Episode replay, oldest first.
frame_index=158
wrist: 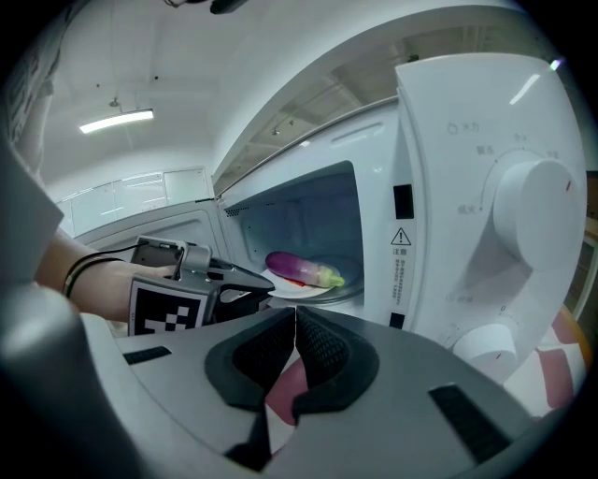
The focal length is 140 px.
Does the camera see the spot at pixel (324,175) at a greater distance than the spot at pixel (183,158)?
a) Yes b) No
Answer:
b
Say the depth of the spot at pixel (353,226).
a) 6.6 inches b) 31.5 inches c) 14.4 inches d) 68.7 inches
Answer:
c
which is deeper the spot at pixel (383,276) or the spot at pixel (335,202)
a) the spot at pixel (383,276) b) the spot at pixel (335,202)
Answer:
b
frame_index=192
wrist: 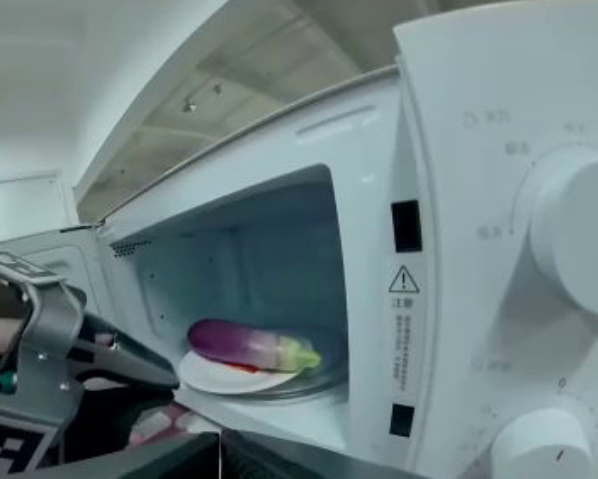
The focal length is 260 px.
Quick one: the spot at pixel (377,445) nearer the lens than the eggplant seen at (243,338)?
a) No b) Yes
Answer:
b
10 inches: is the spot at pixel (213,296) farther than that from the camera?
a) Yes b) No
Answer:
a
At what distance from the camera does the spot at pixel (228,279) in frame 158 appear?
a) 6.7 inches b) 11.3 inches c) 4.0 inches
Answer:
a
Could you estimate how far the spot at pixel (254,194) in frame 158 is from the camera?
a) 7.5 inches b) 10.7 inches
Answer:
a
